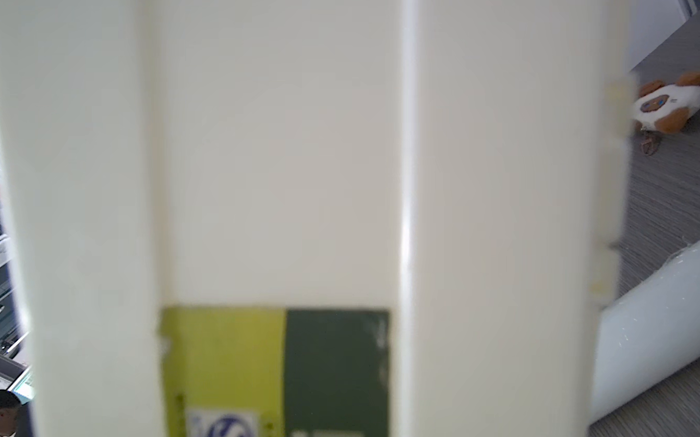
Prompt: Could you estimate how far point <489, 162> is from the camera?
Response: 5.1 cm

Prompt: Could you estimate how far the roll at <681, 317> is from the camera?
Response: 26.0 cm

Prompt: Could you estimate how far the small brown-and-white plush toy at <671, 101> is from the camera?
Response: 44.2 cm

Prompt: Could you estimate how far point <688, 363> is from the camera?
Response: 27.9 cm

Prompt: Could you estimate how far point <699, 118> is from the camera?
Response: 43.7 cm

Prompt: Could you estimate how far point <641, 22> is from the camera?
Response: 58.7 cm

